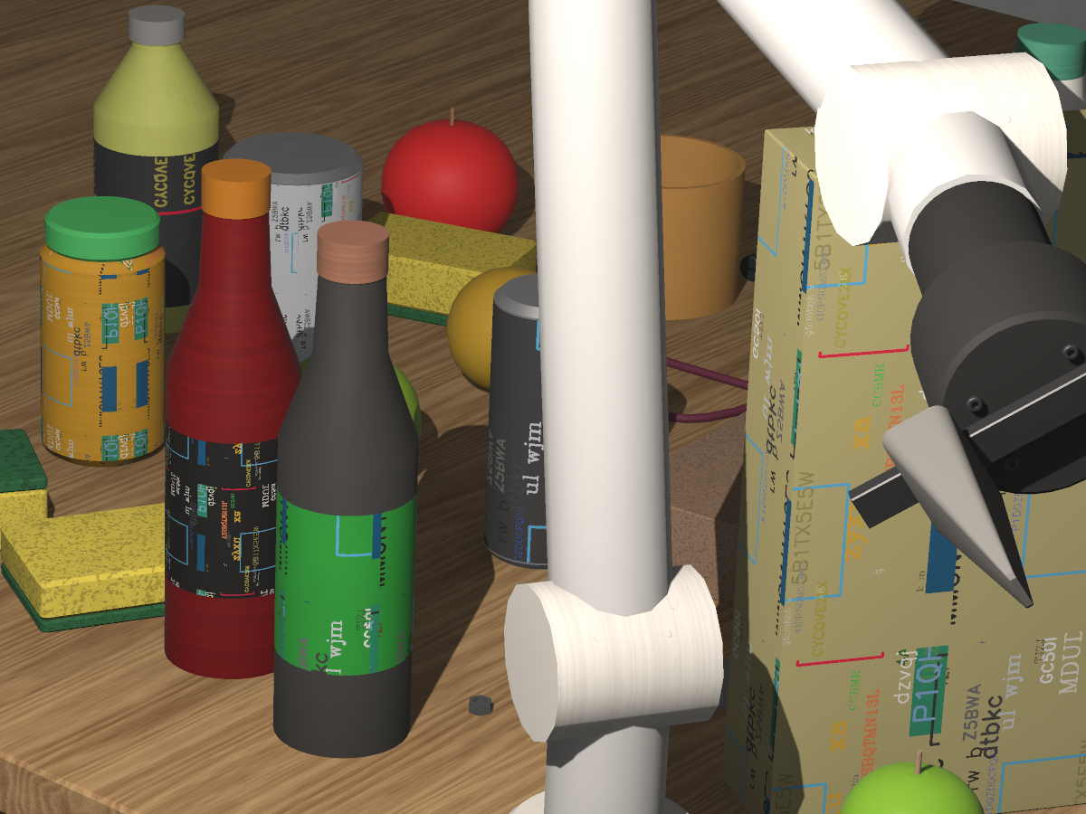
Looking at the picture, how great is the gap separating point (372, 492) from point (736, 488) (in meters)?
0.28

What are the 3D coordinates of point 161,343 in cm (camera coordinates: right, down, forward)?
(-19.0, -3.2, 202.4)

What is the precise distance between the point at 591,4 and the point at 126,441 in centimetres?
56.5

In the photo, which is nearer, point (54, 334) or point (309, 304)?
point (54, 334)

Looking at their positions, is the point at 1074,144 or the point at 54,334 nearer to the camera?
the point at 1074,144

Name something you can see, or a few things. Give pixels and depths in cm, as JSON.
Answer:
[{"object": "nut", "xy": [480, 705], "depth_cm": 179.8}]

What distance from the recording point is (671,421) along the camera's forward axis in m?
2.11

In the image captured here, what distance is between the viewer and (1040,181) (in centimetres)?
142.2

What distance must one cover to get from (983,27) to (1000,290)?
151.3 centimetres

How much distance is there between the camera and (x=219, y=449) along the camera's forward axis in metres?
1.78

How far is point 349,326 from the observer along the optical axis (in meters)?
1.70

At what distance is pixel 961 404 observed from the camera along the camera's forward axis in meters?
1.27

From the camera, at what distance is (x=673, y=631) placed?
1.58 m

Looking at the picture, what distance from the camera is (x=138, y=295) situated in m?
2.00

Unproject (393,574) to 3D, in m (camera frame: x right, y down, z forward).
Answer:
(-0.064, 0.071, 1.733)

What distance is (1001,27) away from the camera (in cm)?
276.8

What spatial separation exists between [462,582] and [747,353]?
33.6 cm

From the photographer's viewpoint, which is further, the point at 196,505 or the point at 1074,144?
the point at 196,505
